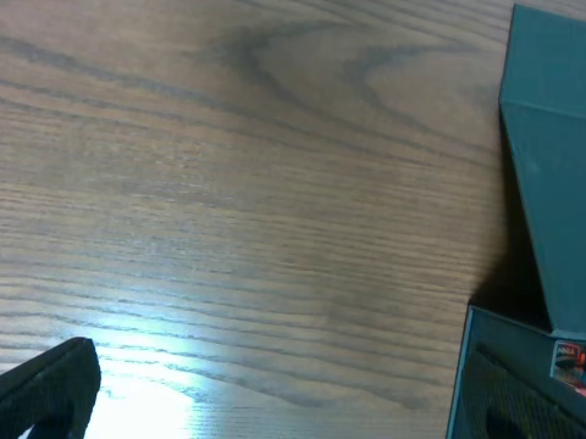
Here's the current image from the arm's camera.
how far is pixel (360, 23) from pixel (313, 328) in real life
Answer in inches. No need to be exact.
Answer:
9 inches
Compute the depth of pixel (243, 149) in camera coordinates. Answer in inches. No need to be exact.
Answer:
11 inches
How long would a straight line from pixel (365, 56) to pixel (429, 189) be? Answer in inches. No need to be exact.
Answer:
4 inches
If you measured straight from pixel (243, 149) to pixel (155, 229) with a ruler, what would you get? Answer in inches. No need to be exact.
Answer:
3 inches
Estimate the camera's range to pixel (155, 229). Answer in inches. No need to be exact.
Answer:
11 inches
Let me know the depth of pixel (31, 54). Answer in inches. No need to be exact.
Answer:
10 inches
